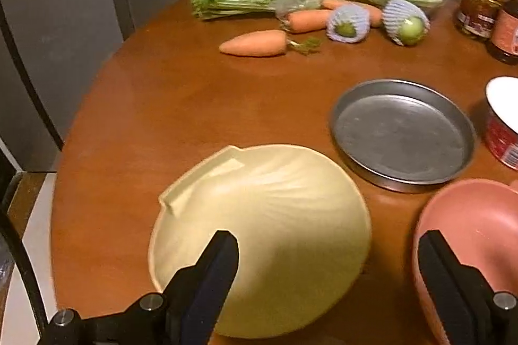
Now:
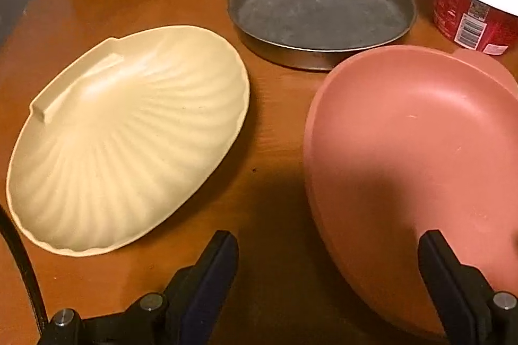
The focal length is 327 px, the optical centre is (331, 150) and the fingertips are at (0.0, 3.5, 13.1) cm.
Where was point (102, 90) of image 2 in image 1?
[225, 192]
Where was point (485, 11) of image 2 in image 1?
out of view
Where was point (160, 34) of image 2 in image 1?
[277, 150]
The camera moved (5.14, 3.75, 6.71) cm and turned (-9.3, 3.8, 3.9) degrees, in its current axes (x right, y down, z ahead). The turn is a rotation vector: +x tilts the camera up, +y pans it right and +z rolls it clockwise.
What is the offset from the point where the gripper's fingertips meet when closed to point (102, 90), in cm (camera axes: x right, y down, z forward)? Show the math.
Match in image 1: (225, 192)
Lens distortion: too large to triangulate
Depth ~ 16.9 cm
Right of the camera ~ -14.6 cm
Down from the camera ~ -3.9 cm
From the fingertips = (right, down, depth) - fingertips = (-14.6, -3.9, 16.9) - (0.0, 3.5, 13.1) = (-14.6, -7.4, 3.8) cm
Between the fingers? no
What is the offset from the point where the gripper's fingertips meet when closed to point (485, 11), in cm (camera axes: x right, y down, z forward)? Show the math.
Match in image 1: out of view, so can't triangulate
Depth ~ 19.3 cm
Right of the camera ~ 10.7 cm
Down from the camera ~ -9.6 cm
From the fingertips = (right, down, depth) - fingertips = (10.7, -9.6, 19.3) - (0.0, 3.5, 13.1) = (10.7, -13.1, 6.2) cm
Between the fingers? no
